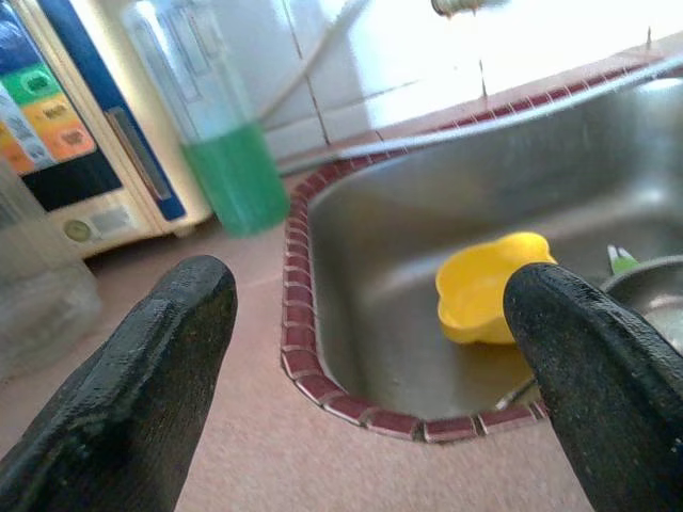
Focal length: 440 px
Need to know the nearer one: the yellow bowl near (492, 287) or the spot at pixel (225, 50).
spot at pixel (225, 50)
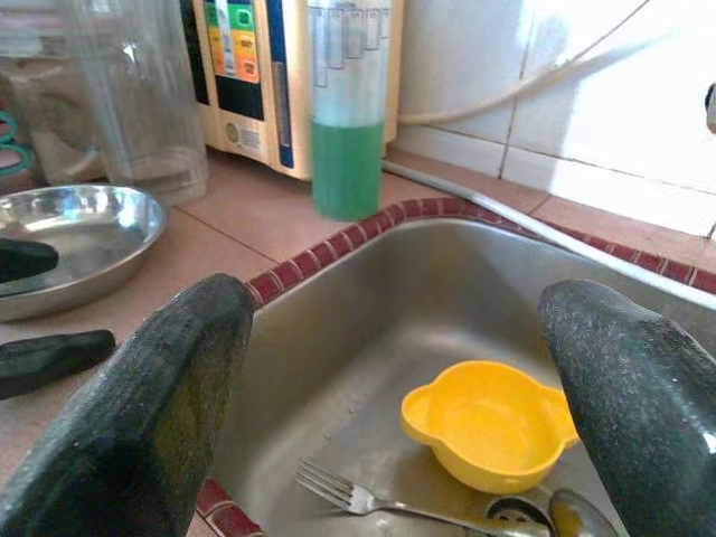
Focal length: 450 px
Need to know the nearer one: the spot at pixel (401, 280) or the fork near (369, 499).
fork near (369, 499)
